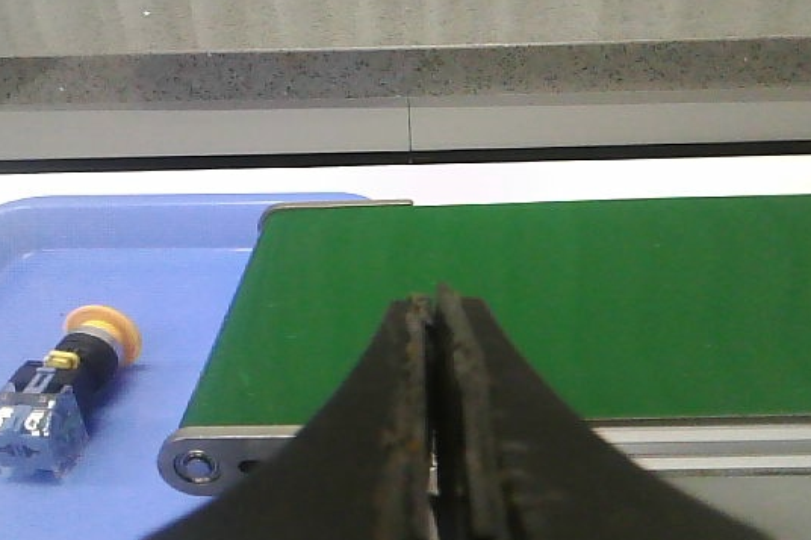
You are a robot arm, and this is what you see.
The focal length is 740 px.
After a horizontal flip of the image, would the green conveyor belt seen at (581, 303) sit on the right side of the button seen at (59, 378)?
no
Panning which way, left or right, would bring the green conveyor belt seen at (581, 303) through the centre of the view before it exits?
right
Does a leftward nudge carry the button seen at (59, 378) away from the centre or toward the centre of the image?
away from the centre
